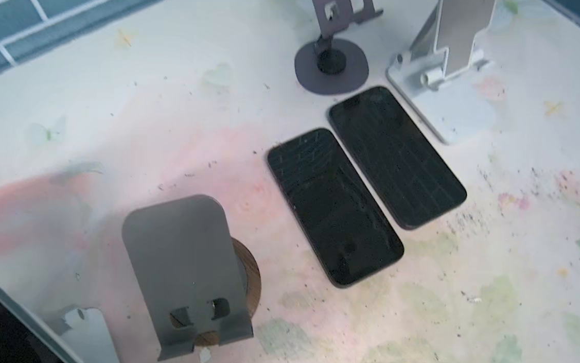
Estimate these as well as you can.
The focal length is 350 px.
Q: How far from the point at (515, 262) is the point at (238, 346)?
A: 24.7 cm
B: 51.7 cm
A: A: 24.7 cm
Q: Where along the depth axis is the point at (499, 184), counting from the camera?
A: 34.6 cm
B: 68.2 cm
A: A: 34.6 cm
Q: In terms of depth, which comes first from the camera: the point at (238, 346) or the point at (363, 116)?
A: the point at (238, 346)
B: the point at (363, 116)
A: A: the point at (238, 346)
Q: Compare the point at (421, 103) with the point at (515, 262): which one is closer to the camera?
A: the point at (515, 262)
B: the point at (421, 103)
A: A: the point at (515, 262)
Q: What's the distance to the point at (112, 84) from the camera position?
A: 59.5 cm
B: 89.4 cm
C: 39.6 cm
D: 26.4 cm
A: C: 39.6 cm
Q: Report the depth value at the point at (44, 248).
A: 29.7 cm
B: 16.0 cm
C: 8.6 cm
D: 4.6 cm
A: A: 29.7 cm
